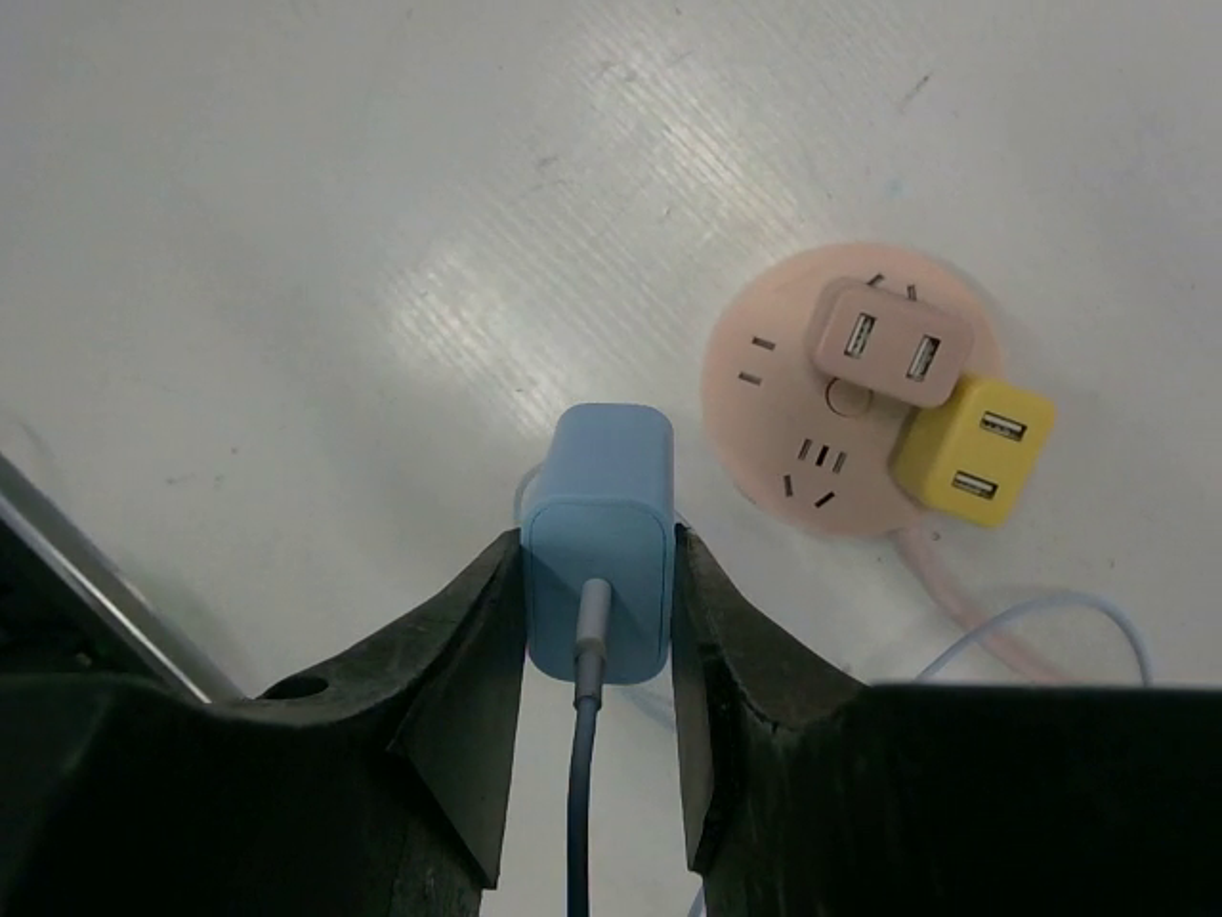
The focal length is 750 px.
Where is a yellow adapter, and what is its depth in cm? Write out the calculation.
Location: (978, 446)
Opposite edges: (937, 511), (1001, 383)
Apparent span = √((1001 − 937)² + (511 − 383)²) = 143 px
Real span ≈ 4.0 cm
Distance = focal length × real span ÷ apparent span = 750 × 4.0 ÷ 143 = 21.0 cm
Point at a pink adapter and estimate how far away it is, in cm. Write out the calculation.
Location: (883, 342)
Opposite edges: (872, 392), (904, 296)
Apparent span = √((904 − 872)² + (392 − 296)²) = 101 px
Real span ≈ 2.7 cm
Distance = focal length × real span ÷ apparent span = 750 × 2.7 ÷ 101 = 20.0 cm
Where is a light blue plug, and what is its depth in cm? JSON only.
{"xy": [602, 501], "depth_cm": 13.0}
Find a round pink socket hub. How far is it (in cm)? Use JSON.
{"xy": [793, 409], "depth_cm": 25.9}
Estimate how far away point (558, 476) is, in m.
0.139
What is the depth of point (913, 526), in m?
0.289
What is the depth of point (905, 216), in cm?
26.8
